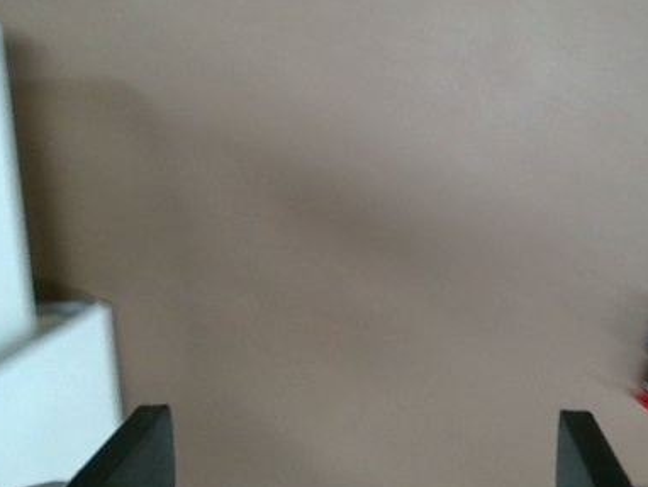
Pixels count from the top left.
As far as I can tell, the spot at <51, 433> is 488 mm from the camera.
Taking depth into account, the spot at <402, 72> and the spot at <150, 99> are 186 mm apart.
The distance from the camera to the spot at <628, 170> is 445 mm.
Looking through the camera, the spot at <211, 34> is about 474 mm away.
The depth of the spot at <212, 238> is 510 mm.
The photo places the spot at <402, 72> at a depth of 457 mm.
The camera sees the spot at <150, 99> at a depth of 493 mm.
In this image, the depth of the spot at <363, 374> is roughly 515 mm.
